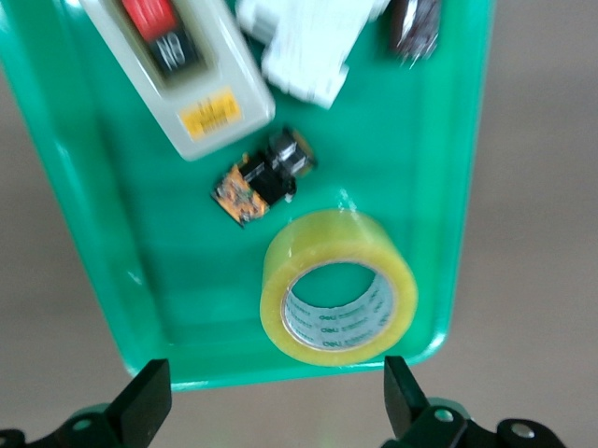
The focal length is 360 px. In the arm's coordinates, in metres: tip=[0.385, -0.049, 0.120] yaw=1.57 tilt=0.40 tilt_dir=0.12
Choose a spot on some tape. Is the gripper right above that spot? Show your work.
Tape: pixel (349, 333)
Spot straight below the gripper: (279, 259)
Error right in the picture ≈ 0.053 m
Error up in the picture ≈ -0.077 m
Picture right, in the arm's axes = (cos(yaw), sin(yaw)) = (cos(1.57), sin(1.57)) = (0.001, 1.000)
Picture up, in the arm's axes = (-sin(yaw), cos(yaw)) = (-1.000, 0.001)
Move = error right · picture right + error up · picture up = 0.053 · (0.001, 1.000) + (-0.077) · (-1.000, 0.001) = (0.077, 0.053) m
Goal = tip + move = (0.385, -0.049) + (0.077, 0.053) = (0.462, 0.004) m
Length of the move = √(0.077² + 0.053²) = 0.093 m
Lined up (within 0.02 m)? 0.093 ≥ 0.02, so no
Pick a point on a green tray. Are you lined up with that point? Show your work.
Green tray: pixel (175, 270)
Spot straight below the gripper: (279, 259)
Error right in the picture ≈ -0.083 m
Error up in the picture ≈ -0.029 m
Picture right, in the arm's axes = (cos(yaw), sin(yaw)) = (cos(1.57), sin(1.57)) = (0.001, 1.000)
Picture up, in the arm's axes = (-sin(yaw), cos(yaw)) = (-1.000, 0.001)
Move = error right · picture right + error up · picture up = -0.083 · (0.001, 1.000) + (-0.029) · (-1.000, 0.001) = (0.029, -0.083) m
Goal = tip + move = (0.385, -0.049) + (0.029, -0.083) = (0.414, -0.132) m
Length of the move = √(0.029² + (-0.083)²) = 0.088 m
Lined up (within 0.02 m)? 0.088 ≥ 0.02, so no
